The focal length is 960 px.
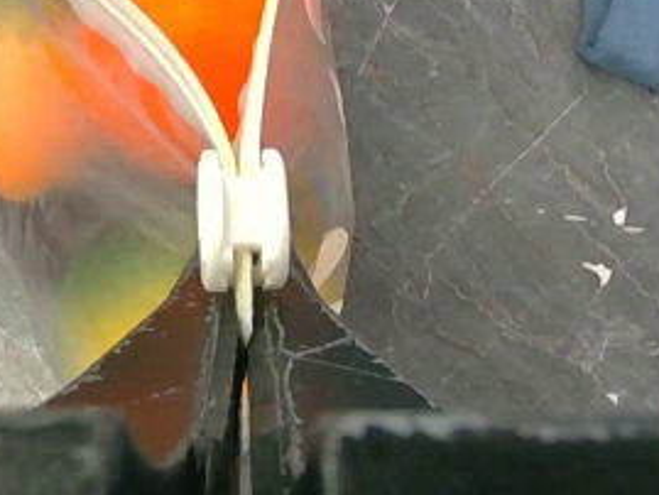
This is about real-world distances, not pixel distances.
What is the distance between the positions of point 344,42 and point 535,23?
82mm

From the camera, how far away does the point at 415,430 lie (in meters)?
0.036

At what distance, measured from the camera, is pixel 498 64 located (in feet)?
1.305

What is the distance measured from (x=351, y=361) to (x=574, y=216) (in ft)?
0.975

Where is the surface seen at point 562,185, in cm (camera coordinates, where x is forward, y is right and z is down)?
(38.1, 9.0, -2.5)

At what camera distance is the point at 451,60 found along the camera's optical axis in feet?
1.305

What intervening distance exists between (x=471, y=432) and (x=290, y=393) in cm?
5.1

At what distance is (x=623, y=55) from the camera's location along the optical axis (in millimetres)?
380

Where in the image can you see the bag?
[25,150]

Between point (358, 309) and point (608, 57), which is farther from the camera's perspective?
point (608, 57)

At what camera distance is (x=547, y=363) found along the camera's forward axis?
1.167 feet

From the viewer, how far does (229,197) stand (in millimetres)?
113

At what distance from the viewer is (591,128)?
15.35 inches

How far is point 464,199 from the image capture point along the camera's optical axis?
0.376 m

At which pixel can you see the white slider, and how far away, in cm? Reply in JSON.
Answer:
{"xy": [238, 224], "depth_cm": 11.4}

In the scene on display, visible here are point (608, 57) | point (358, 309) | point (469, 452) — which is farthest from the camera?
point (608, 57)

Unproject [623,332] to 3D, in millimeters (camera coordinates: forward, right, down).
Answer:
(361, 106, 30)

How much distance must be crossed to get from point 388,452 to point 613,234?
1.166ft

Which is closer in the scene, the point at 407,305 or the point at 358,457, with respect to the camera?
the point at 358,457
